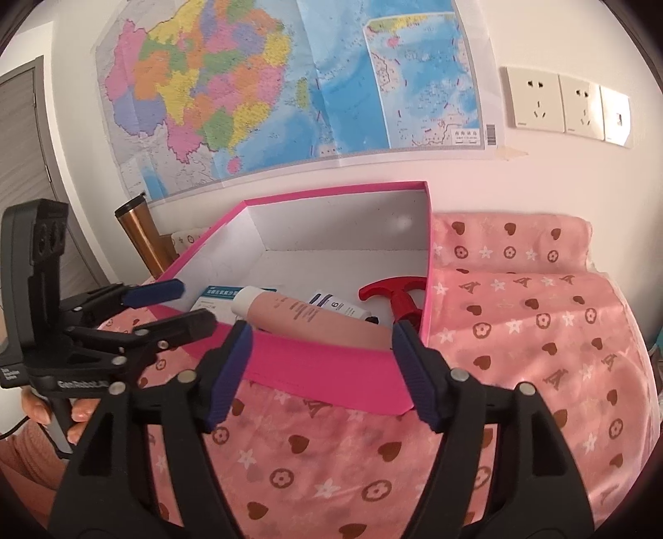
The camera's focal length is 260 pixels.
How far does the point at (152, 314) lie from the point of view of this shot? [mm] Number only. 391
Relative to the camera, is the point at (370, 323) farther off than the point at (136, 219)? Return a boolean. false
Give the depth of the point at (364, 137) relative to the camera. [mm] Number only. 316
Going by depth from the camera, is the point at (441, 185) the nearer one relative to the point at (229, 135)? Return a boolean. true
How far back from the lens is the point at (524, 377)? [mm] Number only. 157
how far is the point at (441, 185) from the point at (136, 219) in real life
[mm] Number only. 578
